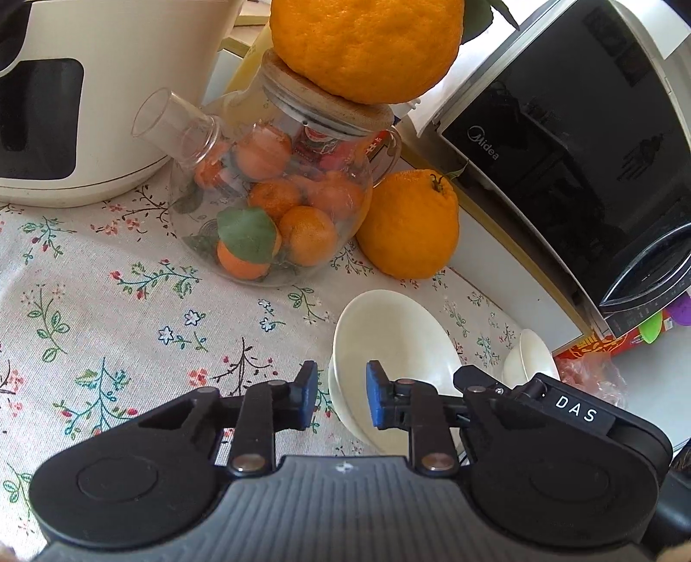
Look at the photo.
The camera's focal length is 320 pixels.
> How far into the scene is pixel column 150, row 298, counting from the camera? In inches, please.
6.2 in
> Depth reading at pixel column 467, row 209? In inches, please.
13.7 in
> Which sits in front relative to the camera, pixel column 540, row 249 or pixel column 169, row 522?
pixel column 169, row 522
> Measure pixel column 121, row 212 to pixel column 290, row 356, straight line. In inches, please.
5.8 in
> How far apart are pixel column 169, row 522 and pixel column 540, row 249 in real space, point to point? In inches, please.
19.8 in
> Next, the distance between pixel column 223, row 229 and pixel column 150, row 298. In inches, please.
2.3 in
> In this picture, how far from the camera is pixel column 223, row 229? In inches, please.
6.8 in
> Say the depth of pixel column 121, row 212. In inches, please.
6.7 in
